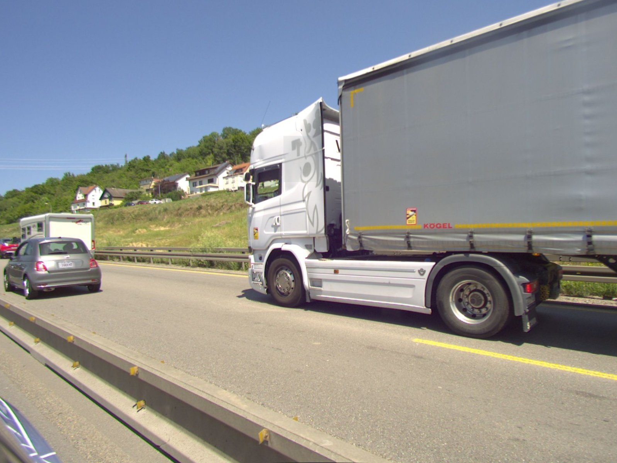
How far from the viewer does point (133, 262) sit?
74.2 feet

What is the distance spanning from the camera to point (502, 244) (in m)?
4.83

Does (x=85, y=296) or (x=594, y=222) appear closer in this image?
(x=594, y=222)

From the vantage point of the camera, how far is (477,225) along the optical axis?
5.04m

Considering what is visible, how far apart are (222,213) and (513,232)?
6883cm

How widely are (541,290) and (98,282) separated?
889 cm

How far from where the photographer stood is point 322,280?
6.88 metres

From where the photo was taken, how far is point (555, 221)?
14.6ft

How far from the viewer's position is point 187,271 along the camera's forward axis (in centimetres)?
1647

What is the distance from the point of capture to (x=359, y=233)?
6.41m

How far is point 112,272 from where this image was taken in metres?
9.36

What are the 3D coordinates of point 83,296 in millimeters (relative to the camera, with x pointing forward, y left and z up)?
(10107, 5777, -1609)

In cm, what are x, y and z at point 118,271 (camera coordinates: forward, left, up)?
(979, 473, -96)

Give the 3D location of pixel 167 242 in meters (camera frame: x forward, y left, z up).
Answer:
(42.60, 15.38, -1.14)

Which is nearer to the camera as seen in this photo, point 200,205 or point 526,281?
point 526,281

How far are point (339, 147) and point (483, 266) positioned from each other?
10.4 ft

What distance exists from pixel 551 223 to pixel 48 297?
30.8ft

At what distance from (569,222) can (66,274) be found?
941 cm

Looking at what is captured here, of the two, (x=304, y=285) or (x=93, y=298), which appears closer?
(x=304, y=285)

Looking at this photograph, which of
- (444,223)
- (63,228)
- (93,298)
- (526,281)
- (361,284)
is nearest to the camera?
(526,281)

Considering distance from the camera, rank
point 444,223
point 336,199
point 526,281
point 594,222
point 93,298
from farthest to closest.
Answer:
point 93,298 → point 336,199 → point 444,223 → point 526,281 → point 594,222

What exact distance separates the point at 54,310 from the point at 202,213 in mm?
69112

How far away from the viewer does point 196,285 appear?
11764 mm
